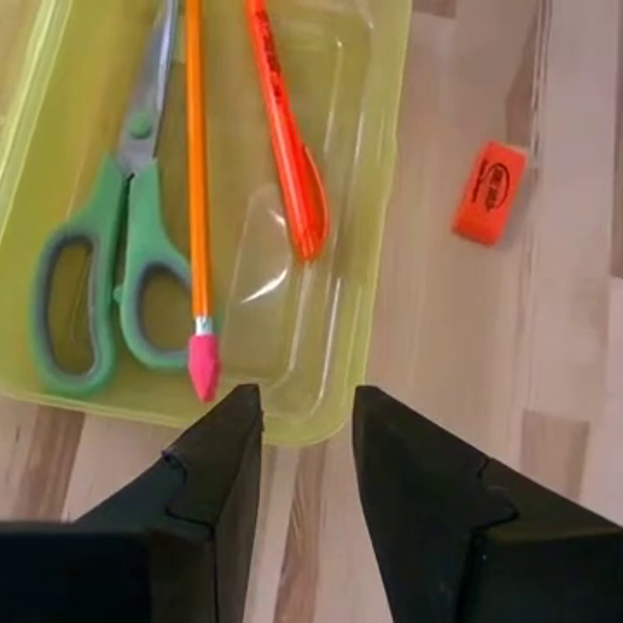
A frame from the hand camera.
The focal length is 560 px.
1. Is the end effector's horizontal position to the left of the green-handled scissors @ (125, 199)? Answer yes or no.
no
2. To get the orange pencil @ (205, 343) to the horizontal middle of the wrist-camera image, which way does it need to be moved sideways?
right
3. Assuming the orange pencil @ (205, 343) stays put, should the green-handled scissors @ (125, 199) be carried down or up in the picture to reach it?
down
